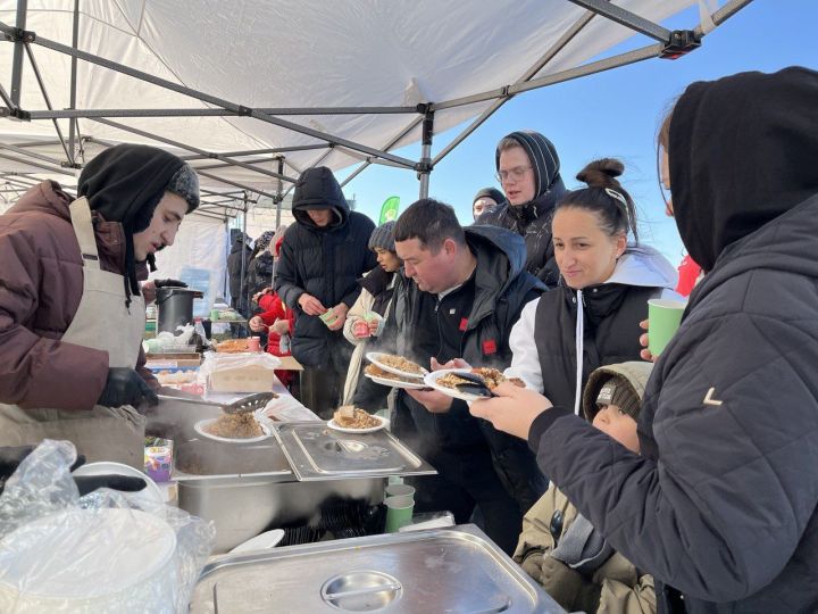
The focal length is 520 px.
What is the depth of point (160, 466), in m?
1.778
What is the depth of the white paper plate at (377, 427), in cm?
189.6
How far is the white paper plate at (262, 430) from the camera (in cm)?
179.2
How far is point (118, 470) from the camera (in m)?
0.838
